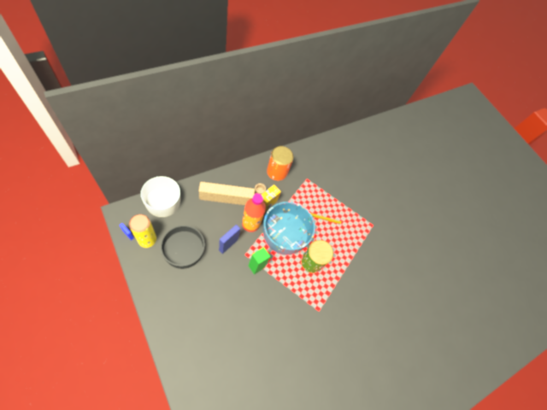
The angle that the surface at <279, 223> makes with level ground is 0°.
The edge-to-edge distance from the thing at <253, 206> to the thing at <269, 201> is 2.6 cm.
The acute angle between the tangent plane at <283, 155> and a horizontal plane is 0°.
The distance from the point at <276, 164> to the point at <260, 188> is 11.1 cm.
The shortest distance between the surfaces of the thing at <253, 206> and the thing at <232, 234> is 4.2 cm.
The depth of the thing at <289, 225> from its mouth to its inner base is 6.6 cm.
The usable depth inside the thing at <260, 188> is 2.2 cm.
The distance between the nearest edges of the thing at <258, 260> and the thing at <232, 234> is 8.1 cm.
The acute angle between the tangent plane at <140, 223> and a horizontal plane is 0°.
